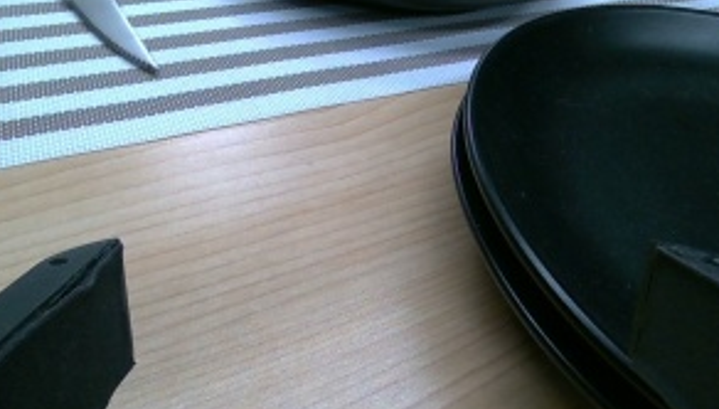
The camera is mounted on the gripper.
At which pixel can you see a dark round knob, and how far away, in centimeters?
This image doesn't seem to have a dark round knob in it.
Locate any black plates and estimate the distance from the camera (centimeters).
673,131, 20.4 centimetres
